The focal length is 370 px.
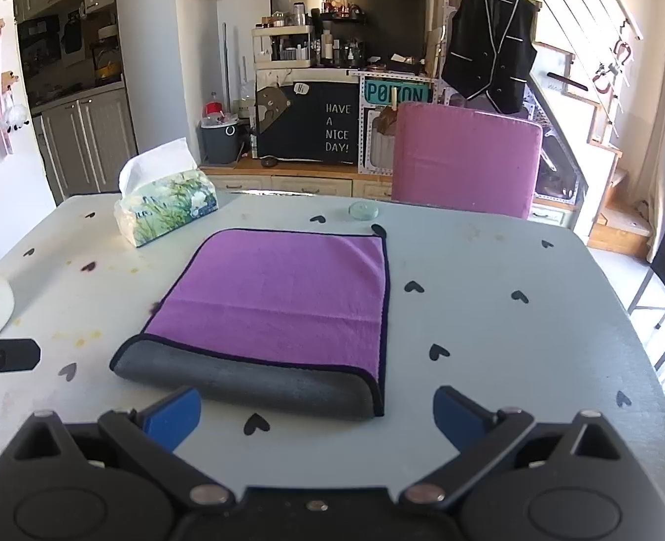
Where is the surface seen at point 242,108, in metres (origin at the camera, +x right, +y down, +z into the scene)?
(-0.607, -1.129, 2.311)

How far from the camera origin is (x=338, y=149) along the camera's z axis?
6.755ft

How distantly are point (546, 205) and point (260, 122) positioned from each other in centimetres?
182.5

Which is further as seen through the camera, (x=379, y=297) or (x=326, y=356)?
(x=379, y=297)

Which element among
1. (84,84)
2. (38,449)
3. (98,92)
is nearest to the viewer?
(38,449)

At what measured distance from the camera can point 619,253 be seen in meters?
1.994

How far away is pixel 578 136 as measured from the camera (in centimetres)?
166.1

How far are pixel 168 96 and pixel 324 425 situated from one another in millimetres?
2192

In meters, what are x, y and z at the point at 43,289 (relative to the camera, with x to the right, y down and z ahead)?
(-0.486, 0.022, 0.476)

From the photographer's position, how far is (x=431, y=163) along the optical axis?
1.689m

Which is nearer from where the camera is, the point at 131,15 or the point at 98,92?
the point at 131,15

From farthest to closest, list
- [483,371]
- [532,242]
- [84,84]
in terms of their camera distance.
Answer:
[84,84] → [532,242] → [483,371]

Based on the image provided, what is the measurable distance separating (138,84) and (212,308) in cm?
211.0

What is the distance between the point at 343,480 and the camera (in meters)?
0.281

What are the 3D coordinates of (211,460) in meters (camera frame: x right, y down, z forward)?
(-0.110, 0.172, 0.289)

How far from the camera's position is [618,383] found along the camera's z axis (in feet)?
1.134

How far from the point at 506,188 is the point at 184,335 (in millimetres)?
1763

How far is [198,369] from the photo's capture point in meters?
0.354

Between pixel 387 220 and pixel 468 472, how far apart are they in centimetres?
59.1

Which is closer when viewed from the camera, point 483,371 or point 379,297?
point 483,371

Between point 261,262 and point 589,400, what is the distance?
477mm

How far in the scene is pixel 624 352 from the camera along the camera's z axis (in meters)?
0.386

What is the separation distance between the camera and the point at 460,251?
0.565 metres
